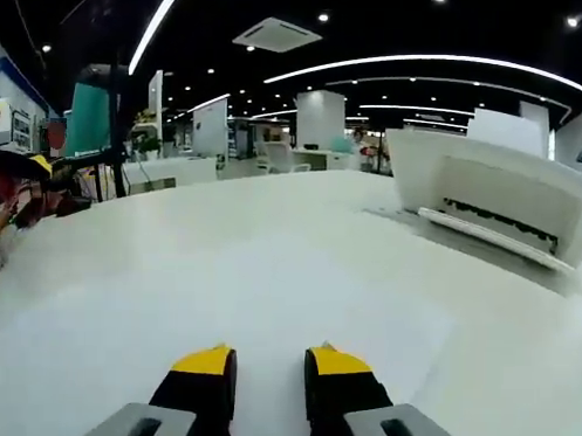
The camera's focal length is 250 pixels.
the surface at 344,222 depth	355 millimetres
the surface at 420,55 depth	2920 millimetres
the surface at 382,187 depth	696 millimetres
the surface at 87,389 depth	69 millimetres
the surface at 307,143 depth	5335 millimetres
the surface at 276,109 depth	5115 millimetres
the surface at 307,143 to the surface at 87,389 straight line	5573 millimetres
